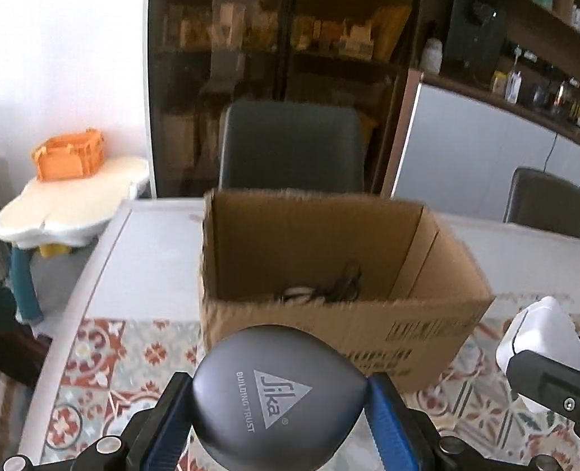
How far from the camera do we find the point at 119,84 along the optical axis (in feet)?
4.06

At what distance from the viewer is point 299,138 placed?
2.884ft

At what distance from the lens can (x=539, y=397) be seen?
102mm

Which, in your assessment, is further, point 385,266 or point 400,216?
point 385,266

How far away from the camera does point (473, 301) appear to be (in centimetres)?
23.9

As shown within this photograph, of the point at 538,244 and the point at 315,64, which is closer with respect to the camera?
the point at 538,244

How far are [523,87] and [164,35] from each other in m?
1.49

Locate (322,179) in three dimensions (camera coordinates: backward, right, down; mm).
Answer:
(-917, 88, -151)

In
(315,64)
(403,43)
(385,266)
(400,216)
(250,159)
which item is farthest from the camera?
(315,64)

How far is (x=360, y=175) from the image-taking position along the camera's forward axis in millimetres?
937

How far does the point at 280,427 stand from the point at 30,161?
71.43 inches

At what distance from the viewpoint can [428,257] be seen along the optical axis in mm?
350

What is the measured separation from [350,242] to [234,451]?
301 mm

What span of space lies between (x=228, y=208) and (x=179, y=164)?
0.98 m

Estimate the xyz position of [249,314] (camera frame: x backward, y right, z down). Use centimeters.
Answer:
(-21.2, -2.6, 4.9)

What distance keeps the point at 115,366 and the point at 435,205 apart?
1150mm

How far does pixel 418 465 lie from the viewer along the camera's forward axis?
62mm

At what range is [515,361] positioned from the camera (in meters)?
0.12

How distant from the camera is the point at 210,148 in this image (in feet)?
3.97

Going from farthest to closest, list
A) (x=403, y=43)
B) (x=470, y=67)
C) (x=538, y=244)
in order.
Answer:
(x=470, y=67) → (x=403, y=43) → (x=538, y=244)

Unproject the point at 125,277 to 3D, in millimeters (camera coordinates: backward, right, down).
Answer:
(-429, -224, 51)

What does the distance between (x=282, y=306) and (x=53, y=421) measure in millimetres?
265

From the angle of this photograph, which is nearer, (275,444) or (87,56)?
(275,444)
